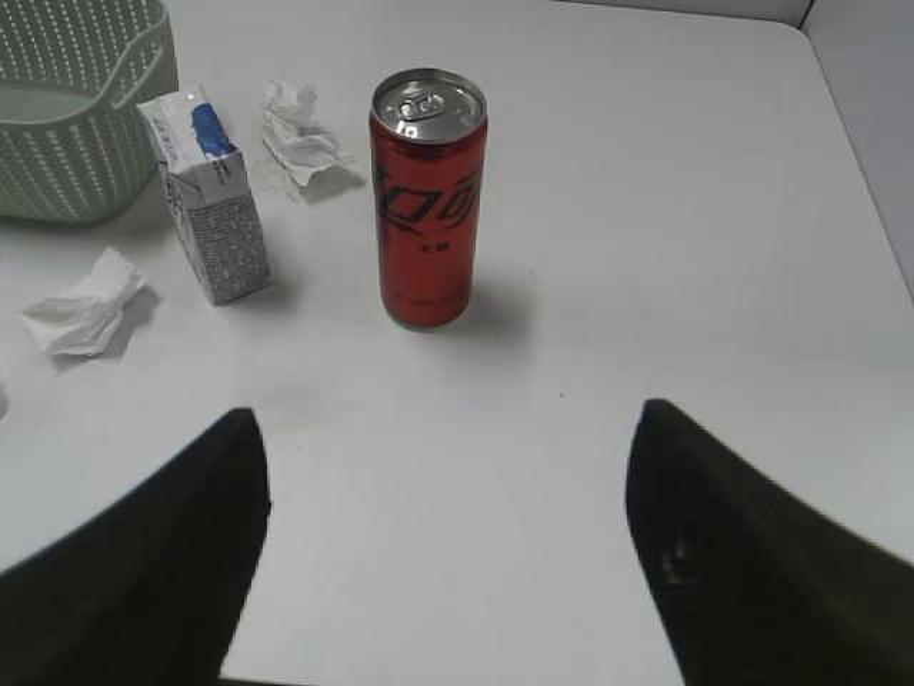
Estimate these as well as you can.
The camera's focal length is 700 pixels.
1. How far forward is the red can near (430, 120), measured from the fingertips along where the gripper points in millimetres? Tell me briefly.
About 220 millimeters.
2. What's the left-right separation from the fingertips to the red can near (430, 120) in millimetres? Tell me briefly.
6 millimeters left, more or less.
